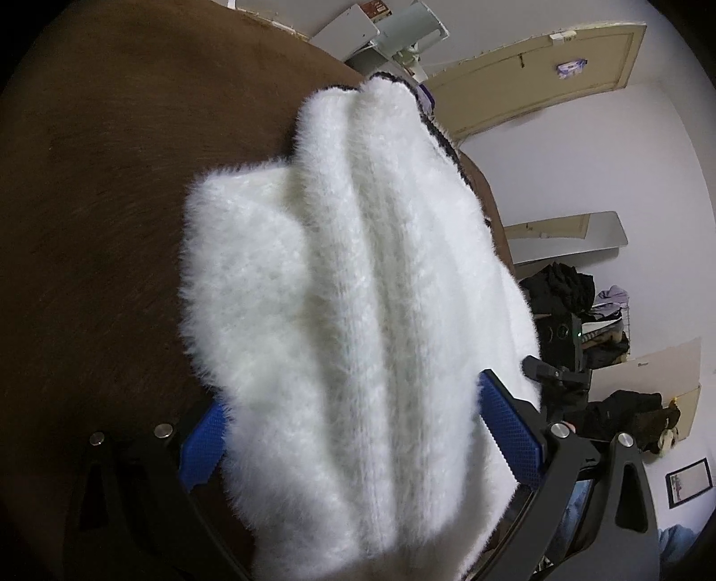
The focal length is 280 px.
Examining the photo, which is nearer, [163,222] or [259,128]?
[163,222]

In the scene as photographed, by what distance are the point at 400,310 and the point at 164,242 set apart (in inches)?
3.43

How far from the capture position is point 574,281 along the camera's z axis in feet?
5.046

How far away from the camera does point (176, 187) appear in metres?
0.082

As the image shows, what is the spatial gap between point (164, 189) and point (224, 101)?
0.060 meters

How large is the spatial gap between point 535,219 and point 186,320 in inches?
95.41

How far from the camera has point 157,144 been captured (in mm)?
73

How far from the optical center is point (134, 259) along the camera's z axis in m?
0.068

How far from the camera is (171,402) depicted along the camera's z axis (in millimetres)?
73

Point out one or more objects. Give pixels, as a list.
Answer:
- sweater [358,291]
- table [99,187]

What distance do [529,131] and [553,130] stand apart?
0.228 meters

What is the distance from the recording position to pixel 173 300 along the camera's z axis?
8.0cm

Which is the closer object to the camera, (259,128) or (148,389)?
(148,389)

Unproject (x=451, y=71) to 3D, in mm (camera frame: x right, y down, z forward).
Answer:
(543, -1322, 1120)

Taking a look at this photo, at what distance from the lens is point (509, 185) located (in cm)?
191.2

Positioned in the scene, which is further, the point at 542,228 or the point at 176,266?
the point at 542,228

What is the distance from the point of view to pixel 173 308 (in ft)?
0.262

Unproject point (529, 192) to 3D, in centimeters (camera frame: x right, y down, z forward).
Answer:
(140.6, -85.9, 181.4)
